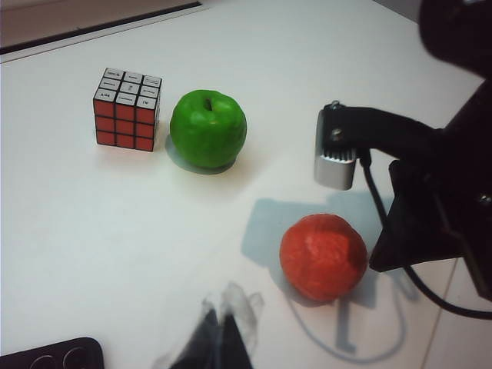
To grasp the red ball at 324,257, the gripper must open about 0.069 meters.
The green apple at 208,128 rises 0.070 meters from the tabletop.
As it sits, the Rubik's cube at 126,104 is 0.057 meters tall.
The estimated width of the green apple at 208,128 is 0.078 meters.
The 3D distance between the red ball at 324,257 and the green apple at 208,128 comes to 0.163 meters.
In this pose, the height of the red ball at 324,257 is 0.069 meters.
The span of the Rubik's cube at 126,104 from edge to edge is 0.060 meters.
